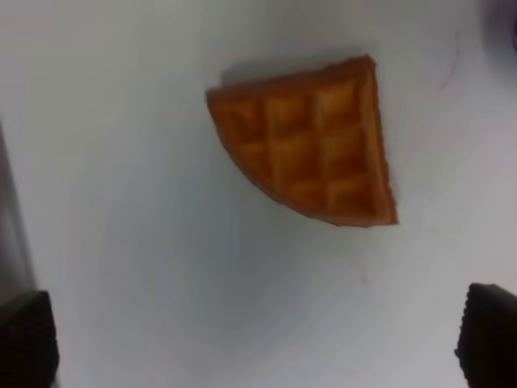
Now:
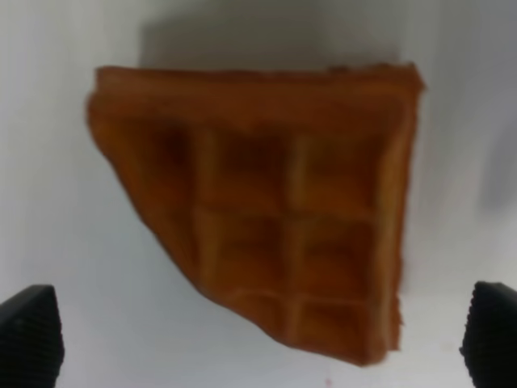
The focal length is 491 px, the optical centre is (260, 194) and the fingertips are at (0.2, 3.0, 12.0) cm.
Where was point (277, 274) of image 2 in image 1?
[316, 173]
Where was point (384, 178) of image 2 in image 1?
[362, 104]
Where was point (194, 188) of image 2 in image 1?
[266, 130]
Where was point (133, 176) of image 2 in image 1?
[233, 132]
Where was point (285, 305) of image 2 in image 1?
[323, 190]
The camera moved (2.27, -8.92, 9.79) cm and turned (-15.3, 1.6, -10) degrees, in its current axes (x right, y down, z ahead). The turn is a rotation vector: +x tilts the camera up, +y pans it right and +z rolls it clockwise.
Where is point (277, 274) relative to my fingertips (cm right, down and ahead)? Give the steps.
Same point in image 1: (316, 173)
Lens distortion: small
Corrected for the turn = (316, 173) rotated by (15.3, -1.6, 10) degrees = (319, 47)
Disparity in y = 47 − 274 = -227 px
Pixels from centre = 47 − 194 = -147 px
Depth = (focal length × move down − pixels from centre × move ahead) ÷ disparity = (491 × (-8.92) − (-147) × 9.79) ÷ (-227) = (-4379.72 − (-1439.13)) ÷ (-227) = -2940.59 ÷ (-227) = 13.0 cm
Right of the camera = (x − centre x) × depth ÷ focal length = (277 − 260) × 13.0 ÷ 491 = 0.5 cm
Down from the camera = (y − centre y) × depth ÷ focal length = (274 − 194) × 13.0 ÷ 491 = 2.1 cm
Offset = (right, down, depth) − fingertips = (0.5, 2.1, 13.0) − (0.2, 3.0, 12.0) = (0.3, -0.9, 1.0) cm
Would closing now pinch that exact spot? maybe
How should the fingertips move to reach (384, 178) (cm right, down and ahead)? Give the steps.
Same point in image 1: (362, 104)
Lens distortion: small
Corrected for the turn = (362, 104) rotated by (15.3, -1.6, 10) degrees = (383, -20)
Disparity in y = -20 − 178 = -198 px
Pixels from centre = -20 − 194 = -214 px
Depth = (focal length × move down − pixels from centre × move ahead) ÷ disparity = (491 × (-8.92) − (-214) × 9.79) ÷ (-198) = (-4379.72 − (-2095.06)) ÷ (-198) = -2284.66 ÷ (-198) = 11.5 cm
Right of the camera = (x − centre x) × depth ÷ focal length = (384 − 260) × 11.5 ÷ 491 = 2.9 cm
Down from the camera = (y − centre y) × depth ÷ focal length = (178 − 194) × 11.5 ÷ 491 = -0.4 cm
Offset = (right, down, depth) − fingertips = (2.9, -0.4, 11.5) − (0.2, 3.0, 12.0) = (2.7, -3.4, -0.5) cm
Would closing now pinch that exact spot? no
